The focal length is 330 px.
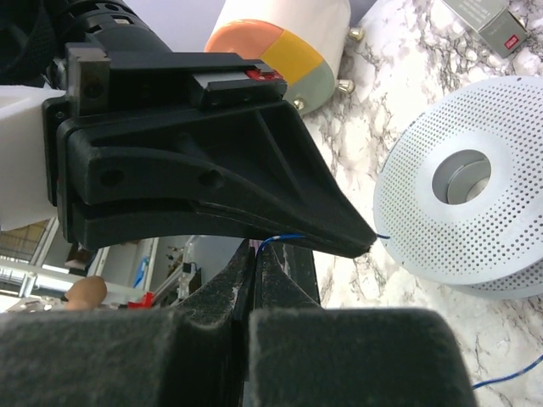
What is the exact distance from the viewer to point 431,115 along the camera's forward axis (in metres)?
0.36

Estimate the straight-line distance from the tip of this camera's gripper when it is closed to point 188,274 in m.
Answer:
0.88

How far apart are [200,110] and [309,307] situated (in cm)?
8.9

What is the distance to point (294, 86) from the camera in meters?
0.61

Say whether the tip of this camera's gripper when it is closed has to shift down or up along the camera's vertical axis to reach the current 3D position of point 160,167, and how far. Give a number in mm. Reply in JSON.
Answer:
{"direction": "up", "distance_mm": 32}

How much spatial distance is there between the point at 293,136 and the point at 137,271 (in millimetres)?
2667

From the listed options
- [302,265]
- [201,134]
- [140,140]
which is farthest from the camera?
[302,265]

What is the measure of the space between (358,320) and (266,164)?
0.12 m

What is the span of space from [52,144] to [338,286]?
1.403 ft

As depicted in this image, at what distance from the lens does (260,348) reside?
0.03 metres

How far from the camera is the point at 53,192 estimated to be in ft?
0.39

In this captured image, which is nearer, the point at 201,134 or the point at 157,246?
the point at 201,134

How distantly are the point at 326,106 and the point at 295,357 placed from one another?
2.262 feet

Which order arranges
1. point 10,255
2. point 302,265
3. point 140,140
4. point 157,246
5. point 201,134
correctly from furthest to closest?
point 157,246, point 10,255, point 302,265, point 201,134, point 140,140

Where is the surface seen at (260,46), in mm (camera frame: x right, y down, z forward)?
(-21, -259, 536)

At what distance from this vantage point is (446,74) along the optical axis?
0.44 metres

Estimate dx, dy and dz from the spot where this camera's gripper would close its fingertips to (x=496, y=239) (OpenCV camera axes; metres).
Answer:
(0.181, 0.007, 0.110)

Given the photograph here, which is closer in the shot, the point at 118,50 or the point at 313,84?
the point at 118,50

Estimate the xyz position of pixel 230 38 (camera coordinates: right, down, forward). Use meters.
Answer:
(-0.072, -0.274, 0.541)

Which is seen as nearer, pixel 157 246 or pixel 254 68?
pixel 254 68

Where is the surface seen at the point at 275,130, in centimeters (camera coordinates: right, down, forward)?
(0.1, -3.7, 16.0)

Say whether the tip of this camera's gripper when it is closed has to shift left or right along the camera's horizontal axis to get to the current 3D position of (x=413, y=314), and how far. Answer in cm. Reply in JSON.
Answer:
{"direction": "right", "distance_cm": 2.0}

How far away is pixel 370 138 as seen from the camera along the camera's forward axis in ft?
1.73

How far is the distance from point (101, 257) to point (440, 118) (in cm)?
250.6

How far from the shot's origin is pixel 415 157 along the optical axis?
35.6cm

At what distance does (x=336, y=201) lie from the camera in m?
0.15

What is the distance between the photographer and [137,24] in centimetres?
14.9
